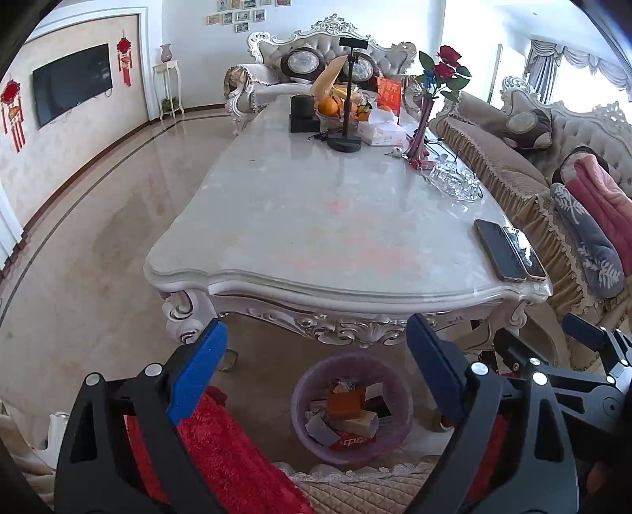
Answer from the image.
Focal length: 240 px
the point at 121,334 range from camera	686 mm.
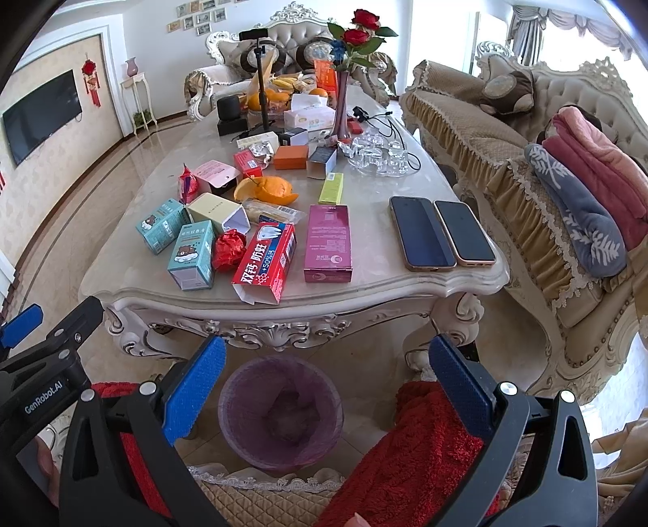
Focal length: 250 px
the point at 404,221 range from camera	366 mm.
